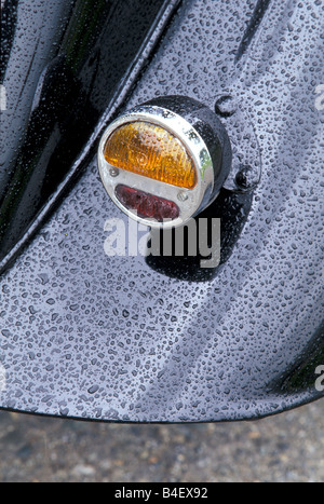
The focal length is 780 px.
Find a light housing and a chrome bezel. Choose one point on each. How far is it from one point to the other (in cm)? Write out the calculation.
Light housing: at (164, 161), depth ≈ 47.1 cm
Chrome bezel: at (157, 185), depth ≈ 48.0 cm
Gap in the image plane ≈ 1.4 cm
Depth gap = 48.0 − 47.1 = 0.9 cm
Distance = √(gap in the image plane² + depth gap²) = √(1.4² + 0.9²) = 1.7 cm
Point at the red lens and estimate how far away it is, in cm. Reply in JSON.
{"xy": [147, 204], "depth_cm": 49.4}
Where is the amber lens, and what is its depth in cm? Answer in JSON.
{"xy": [150, 153], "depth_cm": 47.1}
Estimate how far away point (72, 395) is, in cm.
52.7
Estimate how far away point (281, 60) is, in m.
0.538
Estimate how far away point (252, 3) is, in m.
0.546
